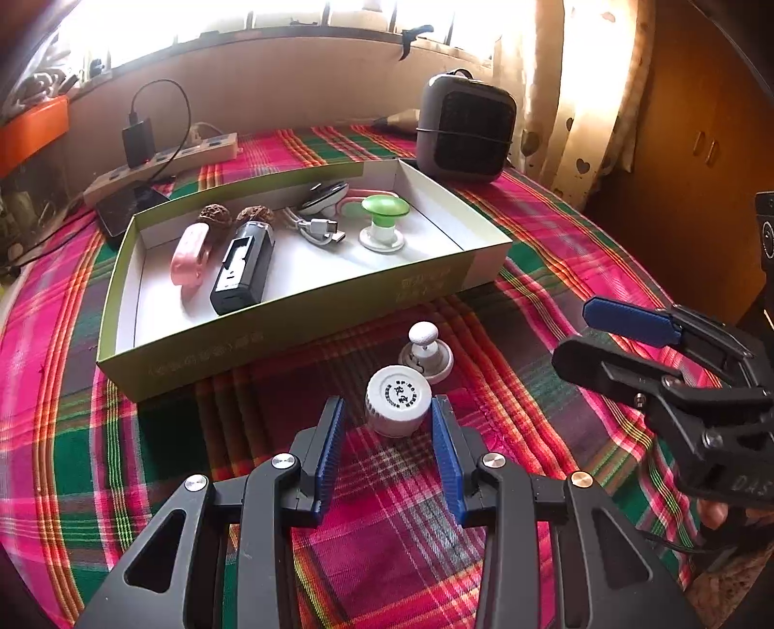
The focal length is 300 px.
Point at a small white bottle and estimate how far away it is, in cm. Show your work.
Position in the image: (398, 402)
Endpoints: (386, 436), (407, 366)
Span in pixels = sqrt((407 - 386)**2 + (436 - 366)**2) = 73 px
True span ~ 3.0 cm
Distance from the camera = focal length * true span / span in pixels = 300 * 3.0 / 73 = 12.3 cm
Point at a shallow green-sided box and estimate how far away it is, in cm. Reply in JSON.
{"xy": [290, 310], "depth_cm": 12.4}
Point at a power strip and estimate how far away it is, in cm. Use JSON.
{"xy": [194, 155], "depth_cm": 28.5}
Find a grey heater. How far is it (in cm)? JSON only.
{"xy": [465, 131], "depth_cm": 27.1}
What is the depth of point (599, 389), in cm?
8.7
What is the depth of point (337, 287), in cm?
12.9
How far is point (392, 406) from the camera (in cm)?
11.3
